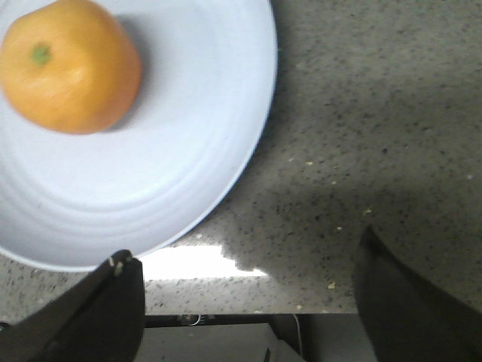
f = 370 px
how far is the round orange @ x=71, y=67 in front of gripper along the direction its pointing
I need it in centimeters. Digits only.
9.9

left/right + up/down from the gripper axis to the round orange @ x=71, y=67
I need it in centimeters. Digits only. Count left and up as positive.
(8.9, 5.4)

